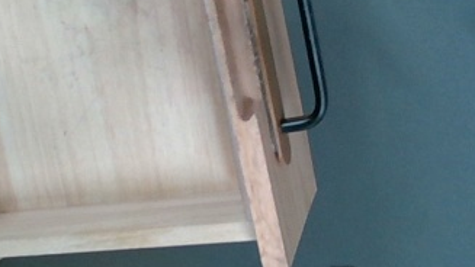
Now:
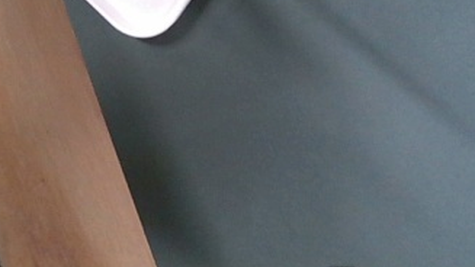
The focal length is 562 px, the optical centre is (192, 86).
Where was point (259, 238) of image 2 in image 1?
hidden
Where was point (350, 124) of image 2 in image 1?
[369, 21]
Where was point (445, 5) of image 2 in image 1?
out of view
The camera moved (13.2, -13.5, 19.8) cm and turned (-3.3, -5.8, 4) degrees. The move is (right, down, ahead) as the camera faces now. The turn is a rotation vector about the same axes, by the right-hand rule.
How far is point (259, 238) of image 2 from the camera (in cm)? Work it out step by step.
Match in image 1: hidden, so can't triangulate
Depth ≈ 38.7 cm
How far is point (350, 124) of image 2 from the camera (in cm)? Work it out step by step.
Match in image 1: (369, 21)
Lens distortion: small
Corrected for the turn = (369, 21) rotated by (3.3, 5.8, -4) degrees = (429, -30)
Shift in y = -30 - 124 = -154 px
Pixels from centre = -30 - 86 = -116 px
Depth = (focal length * move down - pixels from centre * move ahead) / shift = (562 * (-13.5) - (-116) * 19.8) / (-154) = (-7587 - (-2296.8)) / (-154) = -5290.2 / (-154) = 34.4 cm
